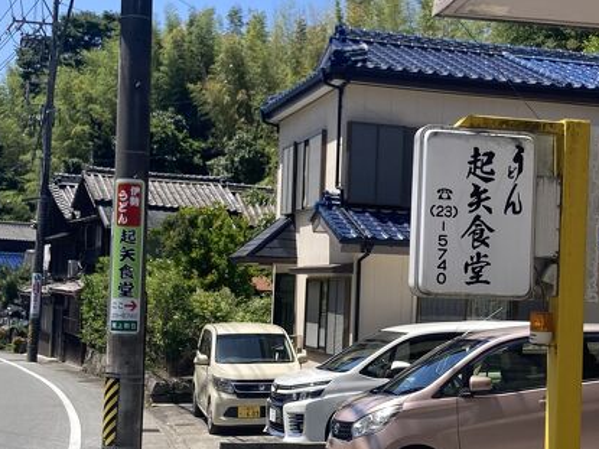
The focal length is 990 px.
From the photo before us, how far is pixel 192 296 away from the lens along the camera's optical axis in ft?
77.0

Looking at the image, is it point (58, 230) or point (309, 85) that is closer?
point (309, 85)

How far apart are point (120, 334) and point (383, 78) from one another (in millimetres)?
8016

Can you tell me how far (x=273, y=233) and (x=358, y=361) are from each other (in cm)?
811

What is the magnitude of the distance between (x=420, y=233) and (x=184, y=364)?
19412 mm

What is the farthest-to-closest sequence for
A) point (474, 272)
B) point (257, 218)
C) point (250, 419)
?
1. point (257, 218)
2. point (250, 419)
3. point (474, 272)

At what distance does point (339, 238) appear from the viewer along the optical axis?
15.8 meters

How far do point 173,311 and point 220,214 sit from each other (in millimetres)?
4609

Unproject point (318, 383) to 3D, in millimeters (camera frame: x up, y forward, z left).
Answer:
(-2074, 12907, -245)

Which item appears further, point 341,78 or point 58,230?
point 58,230

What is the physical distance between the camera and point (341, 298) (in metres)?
18.1

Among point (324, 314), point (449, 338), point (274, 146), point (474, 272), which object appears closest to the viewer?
point (474, 272)

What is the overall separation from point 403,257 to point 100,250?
2458 cm

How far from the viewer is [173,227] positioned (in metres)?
26.9

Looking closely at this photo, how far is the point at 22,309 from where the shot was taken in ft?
166

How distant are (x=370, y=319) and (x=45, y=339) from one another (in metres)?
29.0

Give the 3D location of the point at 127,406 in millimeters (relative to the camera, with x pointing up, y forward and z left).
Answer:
(-2046, 11182, 1930)

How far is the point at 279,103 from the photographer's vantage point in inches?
834

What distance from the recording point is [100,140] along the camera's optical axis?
52.6 metres

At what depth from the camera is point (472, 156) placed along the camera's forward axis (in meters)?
4.07

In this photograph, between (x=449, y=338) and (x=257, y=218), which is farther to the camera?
(x=257, y=218)

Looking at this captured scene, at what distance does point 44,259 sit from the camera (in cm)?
3890

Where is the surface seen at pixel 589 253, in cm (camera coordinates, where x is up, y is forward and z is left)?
(-12, 408, -120)
